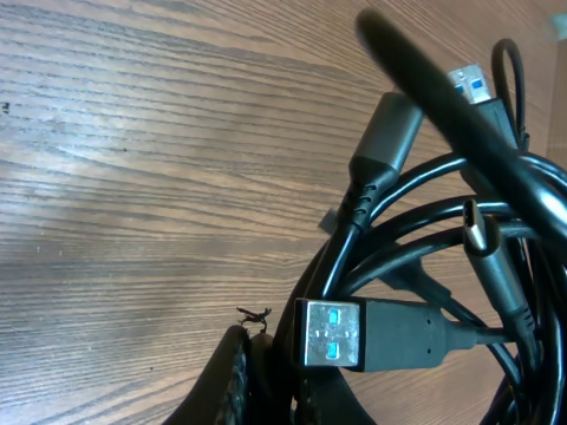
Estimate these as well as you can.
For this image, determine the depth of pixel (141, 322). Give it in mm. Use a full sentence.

Pixel (141, 322) appears at a camera distance of 281 mm.

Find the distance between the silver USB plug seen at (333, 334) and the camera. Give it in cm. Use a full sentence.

The camera is separated from the silver USB plug seen at (333, 334) by 8.2 cm.

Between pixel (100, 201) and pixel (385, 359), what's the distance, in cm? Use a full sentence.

From pixel (100, 201) to pixel (385, 359) it is 22.6 cm.

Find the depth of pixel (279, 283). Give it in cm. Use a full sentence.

Seen from the camera, pixel (279, 283) lies at a depth of 36.0 cm.

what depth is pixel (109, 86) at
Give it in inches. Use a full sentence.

Measured from the camera, pixel (109, 86) is 10.0 in away.

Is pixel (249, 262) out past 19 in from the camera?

no

